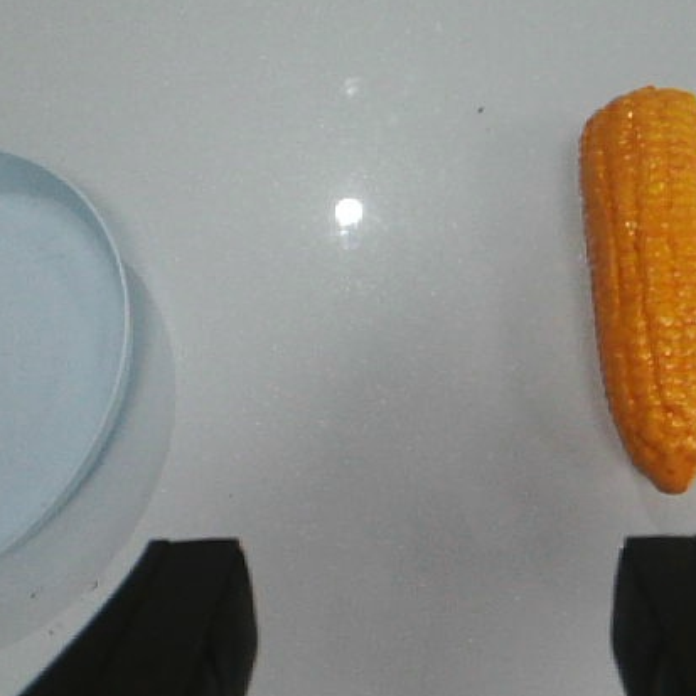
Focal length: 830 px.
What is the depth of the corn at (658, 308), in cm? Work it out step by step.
Physical size ≈ 13.3 cm
Endpoints: (639, 90), (675, 493)
Apparent size = sqrt((675 - 639)^2 + (493 - 90)^2) = 405 px
Depth = focal length * physical size / apparent size = 830 * 13.3 / 405 = 27.3 cm
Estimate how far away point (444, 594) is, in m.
0.28
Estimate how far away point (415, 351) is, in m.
0.30
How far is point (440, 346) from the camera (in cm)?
30.4
